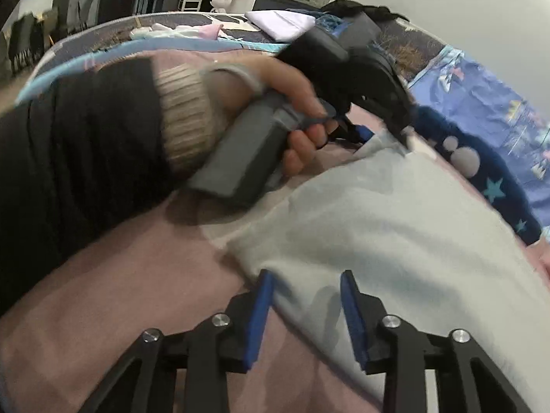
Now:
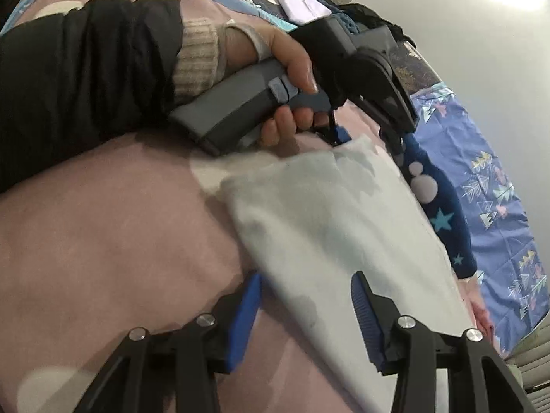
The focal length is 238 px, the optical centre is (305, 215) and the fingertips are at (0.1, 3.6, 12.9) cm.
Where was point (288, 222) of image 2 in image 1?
[306, 257]
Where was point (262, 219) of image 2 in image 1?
[275, 265]
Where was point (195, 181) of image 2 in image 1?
[211, 247]
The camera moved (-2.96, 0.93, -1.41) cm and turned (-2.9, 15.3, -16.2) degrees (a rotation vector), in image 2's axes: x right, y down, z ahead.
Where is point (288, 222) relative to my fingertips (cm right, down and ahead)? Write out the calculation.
Match in image 1: (306, 257)
Lens distortion: small
Without the rotation = (306, 257) rotated by (2.9, -15.3, 16.2) degrees = (231, 236)
Parallax in x = 231 - 288 = -57 px
Pixels from centre = 231 - 305 = -74 px
Depth = (focal length * move right - pixels from centre * move ahead) / parallax = (238 * (-2.96) - (-74) * (-1.41)) / (-57) = (-704.48 - 104.34) / (-57) = -808.82 / (-57) = 14.2 cm
Right of the camera = (x - centre x) * depth / focal length = (288 - 305) * 14.2 / 238 = -1.0 cm
Down from the camera = (y - centre y) * depth / focal length = (222 - 215) * 14.2 / 238 = 0.4 cm
Offset = (right, down, depth) - fingertips = (-1.0, 0.4, 14.2) - (0.1, 3.6, 12.9) = (-1.1, -3.2, 1.3) cm
Would the fingertips close on that exact spot? no
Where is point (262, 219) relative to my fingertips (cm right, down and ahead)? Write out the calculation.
Match in image 1: (275, 265)
Lens distortion: small
Without the rotation = (275, 265) rotated by (2.9, -15.3, 16.2) degrees = (195, 236)
Parallax in x = 195 - 262 = -67 px
Pixels from centre = 195 - 305 = -110 px
Depth = (focal length * move right - pixels from centre * move ahead) / parallax = (238 * (-2.96) - (-110) * (-1.41)) / (-67) = (-704.48 - 155.1) / (-67) = -859.58 / (-67) = 12.8 cm
Right of the camera = (x - centre x) * depth / focal length = (262 - 305) * 12.8 / 238 = -2.3 cm
Down from the camera = (y - centre y) * depth / focal length = (219 - 215) * 12.8 / 238 = 0.2 cm
Offset = (right, down, depth) - fingertips = (-2.3, 0.2, 12.8) - (0.1, 3.6, 12.9) = (-2.4, -3.4, -0.1) cm
Would the fingertips close on that exact spot? no
